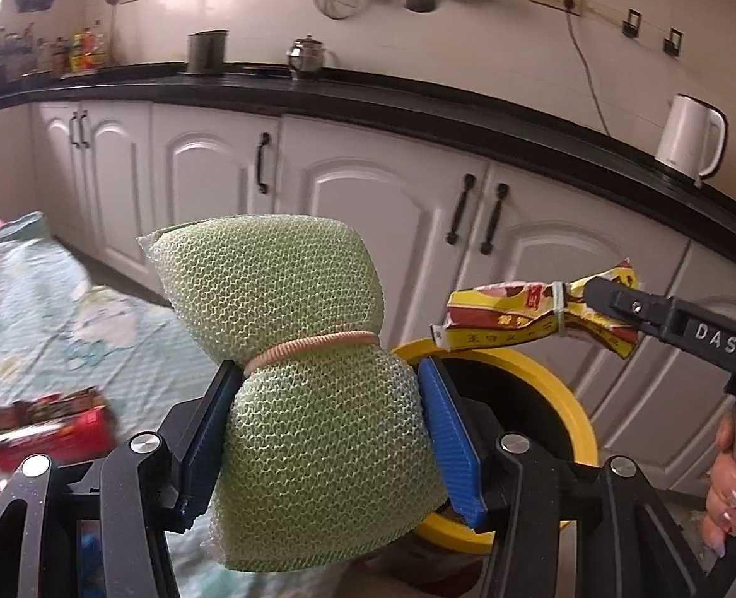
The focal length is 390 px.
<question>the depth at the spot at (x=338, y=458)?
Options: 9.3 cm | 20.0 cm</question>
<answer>9.3 cm</answer>
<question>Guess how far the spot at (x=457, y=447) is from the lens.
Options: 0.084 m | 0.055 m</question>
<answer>0.084 m</answer>
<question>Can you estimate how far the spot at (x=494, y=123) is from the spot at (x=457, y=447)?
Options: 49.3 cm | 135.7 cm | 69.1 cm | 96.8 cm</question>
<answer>69.1 cm</answer>
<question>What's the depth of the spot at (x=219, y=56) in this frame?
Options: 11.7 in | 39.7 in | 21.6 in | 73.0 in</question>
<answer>39.7 in</answer>
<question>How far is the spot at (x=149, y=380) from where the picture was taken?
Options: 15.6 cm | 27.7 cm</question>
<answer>27.7 cm</answer>
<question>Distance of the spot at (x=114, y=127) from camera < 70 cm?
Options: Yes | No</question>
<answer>No</answer>
